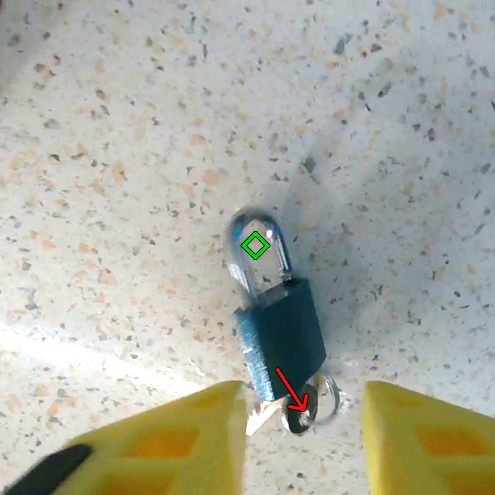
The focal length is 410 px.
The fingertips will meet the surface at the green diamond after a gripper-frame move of 0.014 metres to the left, 0.023 metres up and 0.035 metres forward.
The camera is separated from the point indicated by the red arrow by 0.120 metres.
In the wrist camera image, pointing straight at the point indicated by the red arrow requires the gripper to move down.
